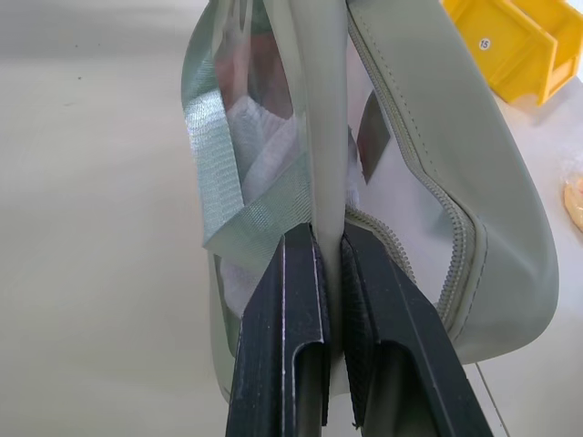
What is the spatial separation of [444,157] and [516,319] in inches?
1.87

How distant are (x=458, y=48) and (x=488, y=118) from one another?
0.080 feet

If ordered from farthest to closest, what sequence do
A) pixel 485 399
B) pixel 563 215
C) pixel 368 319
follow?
pixel 563 215 > pixel 485 399 > pixel 368 319

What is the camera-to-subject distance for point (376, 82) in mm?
107

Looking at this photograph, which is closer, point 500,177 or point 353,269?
point 353,269

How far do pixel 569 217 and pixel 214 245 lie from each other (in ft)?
1.254

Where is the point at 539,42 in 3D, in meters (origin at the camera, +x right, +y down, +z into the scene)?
(0.270, -0.188, 0.378)

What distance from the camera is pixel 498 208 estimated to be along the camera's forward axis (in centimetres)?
9.9

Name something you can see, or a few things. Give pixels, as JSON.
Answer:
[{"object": "pouch", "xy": [410, 181]}]

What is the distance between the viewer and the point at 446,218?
9.5cm

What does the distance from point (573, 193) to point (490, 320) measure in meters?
0.364

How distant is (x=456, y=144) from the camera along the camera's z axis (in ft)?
0.343

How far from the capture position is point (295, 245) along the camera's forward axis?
0.247ft

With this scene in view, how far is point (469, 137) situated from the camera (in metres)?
0.105

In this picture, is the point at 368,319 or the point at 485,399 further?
the point at 485,399

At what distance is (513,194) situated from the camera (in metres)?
0.101

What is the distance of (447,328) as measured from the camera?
0.283 ft

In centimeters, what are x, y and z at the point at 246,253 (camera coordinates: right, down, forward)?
(-1.5, 1.3, 13.3)
